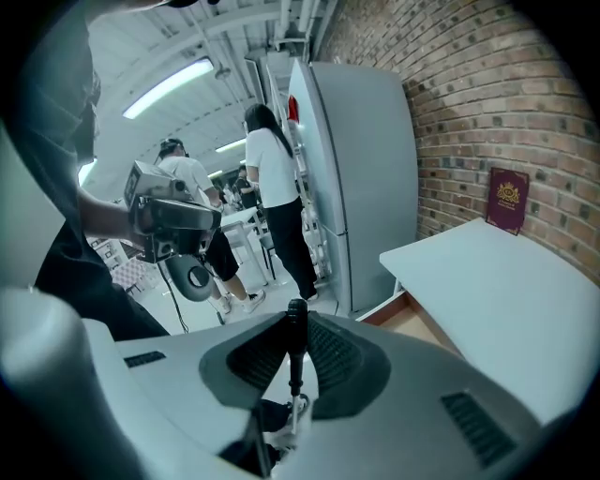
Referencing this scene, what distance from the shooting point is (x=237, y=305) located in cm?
129.9

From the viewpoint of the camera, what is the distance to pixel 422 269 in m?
0.277

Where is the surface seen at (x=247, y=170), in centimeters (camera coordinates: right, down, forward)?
(-33.4, -44.8, 80.4)

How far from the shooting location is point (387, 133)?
19.96 inches

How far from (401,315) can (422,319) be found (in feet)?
0.240

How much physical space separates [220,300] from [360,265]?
1.225m

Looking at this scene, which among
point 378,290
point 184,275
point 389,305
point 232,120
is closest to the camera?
point 389,305

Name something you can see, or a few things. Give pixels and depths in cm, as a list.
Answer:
- screwdriver [294,342]: 10.2 cm
- grey fridge [356,169]: 56.4 cm

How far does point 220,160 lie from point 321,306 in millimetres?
3982

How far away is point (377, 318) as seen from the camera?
0.402 m

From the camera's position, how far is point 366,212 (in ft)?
2.134

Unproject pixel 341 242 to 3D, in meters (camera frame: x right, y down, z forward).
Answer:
(0.208, 0.004, 0.699)

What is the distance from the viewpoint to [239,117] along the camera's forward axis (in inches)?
92.73

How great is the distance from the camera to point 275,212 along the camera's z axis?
3.010 ft

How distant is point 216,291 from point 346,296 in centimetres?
107.3

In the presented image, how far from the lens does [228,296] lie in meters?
1.422

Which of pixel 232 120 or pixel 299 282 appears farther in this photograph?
pixel 232 120

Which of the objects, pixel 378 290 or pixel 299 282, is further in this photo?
pixel 299 282
